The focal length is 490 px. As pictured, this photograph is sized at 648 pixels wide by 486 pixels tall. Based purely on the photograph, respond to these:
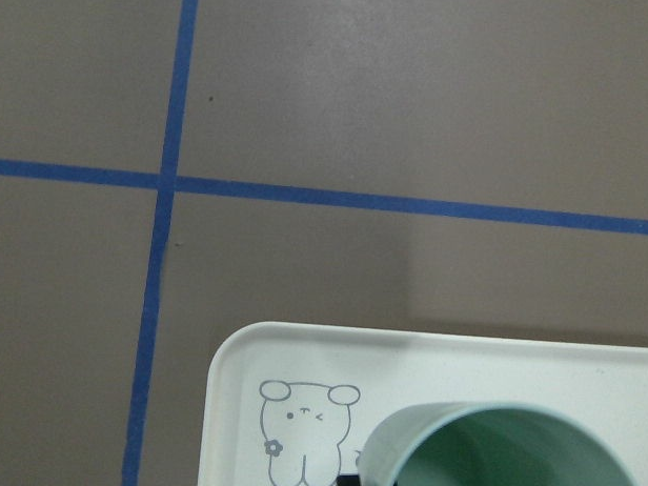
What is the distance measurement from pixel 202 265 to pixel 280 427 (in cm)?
9.4

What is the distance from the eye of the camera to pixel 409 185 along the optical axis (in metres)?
0.275

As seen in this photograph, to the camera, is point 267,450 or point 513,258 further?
point 513,258

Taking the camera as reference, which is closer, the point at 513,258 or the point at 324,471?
the point at 324,471

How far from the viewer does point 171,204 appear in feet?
0.865

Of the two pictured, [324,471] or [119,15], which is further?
[119,15]

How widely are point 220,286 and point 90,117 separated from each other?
0.382ft

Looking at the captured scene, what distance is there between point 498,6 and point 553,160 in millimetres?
99

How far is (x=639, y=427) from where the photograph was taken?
265 mm

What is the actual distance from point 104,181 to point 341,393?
0.170 m

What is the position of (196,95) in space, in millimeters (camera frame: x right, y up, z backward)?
(-71, 82, -270)

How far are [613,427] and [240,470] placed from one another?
202mm

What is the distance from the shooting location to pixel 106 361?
25.3 centimetres

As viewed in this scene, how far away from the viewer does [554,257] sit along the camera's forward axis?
0.910 feet

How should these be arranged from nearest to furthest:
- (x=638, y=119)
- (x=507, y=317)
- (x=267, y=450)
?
(x=267, y=450) < (x=507, y=317) < (x=638, y=119)

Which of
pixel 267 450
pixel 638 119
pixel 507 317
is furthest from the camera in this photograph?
pixel 638 119

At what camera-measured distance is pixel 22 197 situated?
25.7 centimetres

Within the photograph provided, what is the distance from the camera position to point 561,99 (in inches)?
11.35

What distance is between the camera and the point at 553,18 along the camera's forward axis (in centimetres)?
29.4

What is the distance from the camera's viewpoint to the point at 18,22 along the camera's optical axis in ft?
0.872

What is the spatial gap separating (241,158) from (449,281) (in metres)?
0.135

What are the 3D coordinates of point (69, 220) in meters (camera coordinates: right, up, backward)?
(-0.135, 0.012, -0.258)

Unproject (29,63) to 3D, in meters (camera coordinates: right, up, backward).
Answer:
(-0.161, 0.098, -0.264)
